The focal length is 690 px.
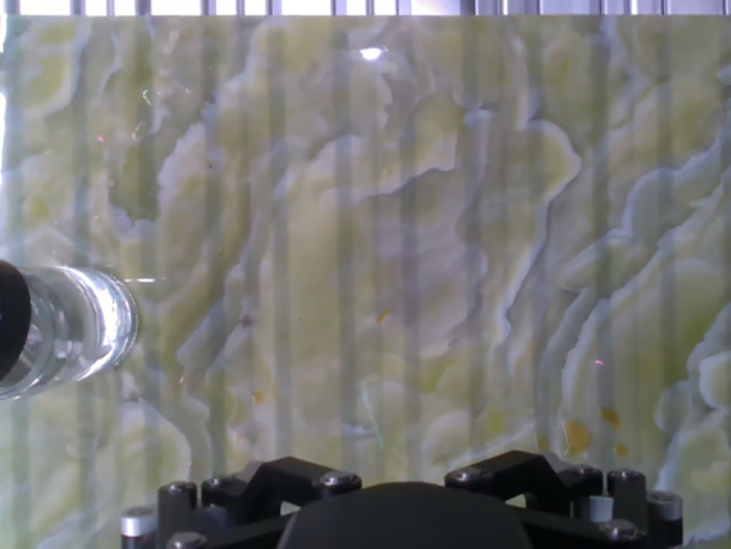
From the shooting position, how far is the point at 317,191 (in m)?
0.425

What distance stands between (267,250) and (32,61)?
0.181 meters

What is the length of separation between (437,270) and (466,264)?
18 mm

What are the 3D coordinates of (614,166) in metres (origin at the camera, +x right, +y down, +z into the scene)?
(0.153, -0.066, 0.414)

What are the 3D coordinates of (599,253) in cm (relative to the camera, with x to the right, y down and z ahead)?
(14.4, -1.3, 41.5)

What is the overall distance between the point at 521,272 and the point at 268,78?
0.640 feet

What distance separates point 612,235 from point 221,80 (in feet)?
0.846

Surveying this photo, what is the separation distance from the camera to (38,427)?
434mm

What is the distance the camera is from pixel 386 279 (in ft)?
1.387

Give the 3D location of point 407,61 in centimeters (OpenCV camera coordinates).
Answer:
(2.6, -13.1, 42.1)

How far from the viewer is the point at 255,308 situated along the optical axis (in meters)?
0.427

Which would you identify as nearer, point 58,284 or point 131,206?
point 58,284

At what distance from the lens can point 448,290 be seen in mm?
421

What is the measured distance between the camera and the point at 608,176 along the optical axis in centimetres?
41.4

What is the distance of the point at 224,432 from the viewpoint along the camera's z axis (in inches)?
16.87

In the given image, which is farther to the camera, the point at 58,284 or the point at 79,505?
the point at 79,505

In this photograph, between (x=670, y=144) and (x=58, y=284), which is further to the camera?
(x=670, y=144)

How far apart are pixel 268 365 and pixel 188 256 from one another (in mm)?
82

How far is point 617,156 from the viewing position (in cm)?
41.4

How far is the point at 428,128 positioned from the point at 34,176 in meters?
0.240

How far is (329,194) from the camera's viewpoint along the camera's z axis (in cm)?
42.4
